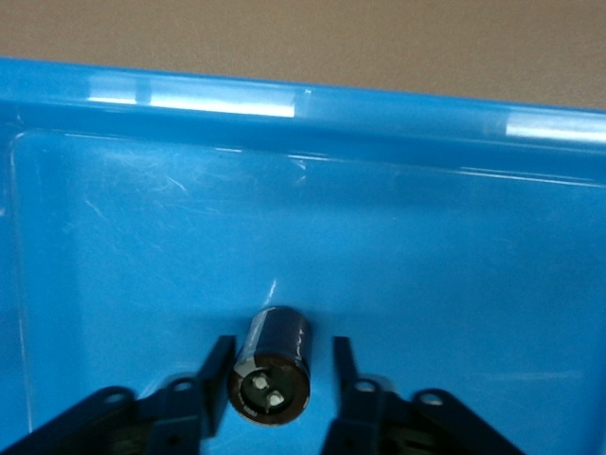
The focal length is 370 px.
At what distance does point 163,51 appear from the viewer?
146mm

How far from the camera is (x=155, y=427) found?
0.090 m

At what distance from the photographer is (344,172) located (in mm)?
154

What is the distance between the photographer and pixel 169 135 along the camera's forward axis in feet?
0.484

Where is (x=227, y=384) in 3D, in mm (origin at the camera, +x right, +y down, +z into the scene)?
(-28, 55, 131)

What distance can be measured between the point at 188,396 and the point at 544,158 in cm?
14.8

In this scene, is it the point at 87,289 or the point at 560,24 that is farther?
the point at 87,289

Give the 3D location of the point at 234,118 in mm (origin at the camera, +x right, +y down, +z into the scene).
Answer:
(-26, -40, 131)

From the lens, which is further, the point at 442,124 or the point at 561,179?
the point at 561,179

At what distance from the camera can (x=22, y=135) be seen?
15.3 cm

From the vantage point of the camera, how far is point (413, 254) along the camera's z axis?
16.0cm

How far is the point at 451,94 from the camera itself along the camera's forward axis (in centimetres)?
14.6

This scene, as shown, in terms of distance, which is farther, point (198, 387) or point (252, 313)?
point (252, 313)

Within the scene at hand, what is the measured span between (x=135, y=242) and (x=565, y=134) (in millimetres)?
174

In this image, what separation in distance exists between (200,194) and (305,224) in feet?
0.154

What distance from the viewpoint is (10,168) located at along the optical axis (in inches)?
6.16

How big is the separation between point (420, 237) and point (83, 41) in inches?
6.30
